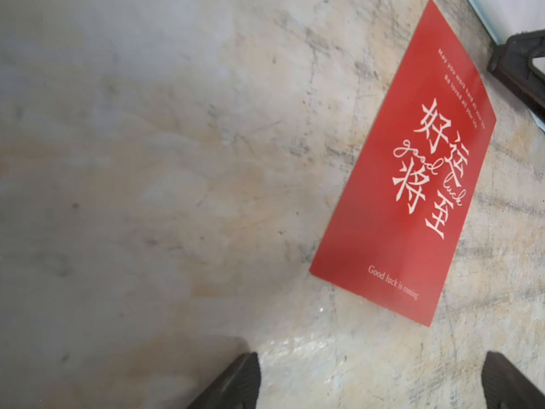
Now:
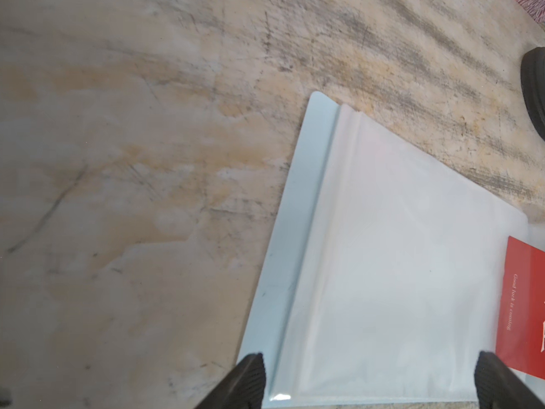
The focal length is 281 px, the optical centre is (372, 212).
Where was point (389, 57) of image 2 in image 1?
out of view
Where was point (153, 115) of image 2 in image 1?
out of view
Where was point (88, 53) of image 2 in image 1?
out of view
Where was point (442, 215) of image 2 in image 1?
out of view
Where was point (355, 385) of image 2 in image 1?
out of view
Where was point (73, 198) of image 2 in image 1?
out of view
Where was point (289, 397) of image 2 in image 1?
out of view
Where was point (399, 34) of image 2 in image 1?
out of view
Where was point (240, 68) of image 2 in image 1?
out of view
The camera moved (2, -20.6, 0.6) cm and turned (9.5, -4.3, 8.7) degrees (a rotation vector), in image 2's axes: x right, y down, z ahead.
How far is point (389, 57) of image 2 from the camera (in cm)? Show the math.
Match in image 1: out of view, so can't triangulate
Depth by eye: about 19.5 cm
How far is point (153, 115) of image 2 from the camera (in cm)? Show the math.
Match in image 1: out of view, so can't triangulate
Depth by eye: about 11.0 cm
